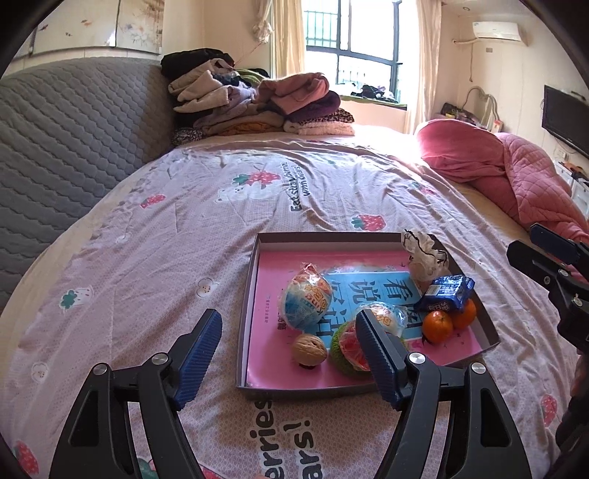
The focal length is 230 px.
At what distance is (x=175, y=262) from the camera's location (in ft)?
1.025

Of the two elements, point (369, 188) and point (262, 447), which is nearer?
point (262, 447)

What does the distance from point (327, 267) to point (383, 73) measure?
3654 mm

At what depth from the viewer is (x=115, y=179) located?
1.979ft

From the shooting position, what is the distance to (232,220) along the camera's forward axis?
0.403m

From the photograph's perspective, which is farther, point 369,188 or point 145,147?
point 145,147

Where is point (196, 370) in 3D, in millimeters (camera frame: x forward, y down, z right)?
(78, 48, -39)

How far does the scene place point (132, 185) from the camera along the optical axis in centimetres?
54.8

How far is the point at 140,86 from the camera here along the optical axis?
0.665m

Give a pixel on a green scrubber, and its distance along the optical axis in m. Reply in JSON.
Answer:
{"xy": [337, 356], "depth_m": 0.194}

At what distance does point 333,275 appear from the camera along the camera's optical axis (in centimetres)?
30.4

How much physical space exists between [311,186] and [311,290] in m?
0.347

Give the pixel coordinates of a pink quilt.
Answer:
(515,177)

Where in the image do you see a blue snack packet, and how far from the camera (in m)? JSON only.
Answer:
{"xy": [445, 295], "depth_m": 0.219}

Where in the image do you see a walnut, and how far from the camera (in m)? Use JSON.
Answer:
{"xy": [309, 349], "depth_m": 0.195}

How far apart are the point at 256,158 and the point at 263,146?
0.494 feet

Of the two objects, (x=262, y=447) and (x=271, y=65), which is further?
(x=271, y=65)

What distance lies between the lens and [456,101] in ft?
6.482

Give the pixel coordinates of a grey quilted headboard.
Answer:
(74,129)

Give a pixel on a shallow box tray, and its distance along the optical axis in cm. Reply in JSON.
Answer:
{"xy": [246, 328], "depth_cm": 22.6}

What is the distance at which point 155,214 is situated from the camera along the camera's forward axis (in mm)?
414

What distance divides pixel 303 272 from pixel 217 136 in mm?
1096

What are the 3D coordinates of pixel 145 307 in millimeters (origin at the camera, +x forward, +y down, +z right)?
(245, 71, -188)
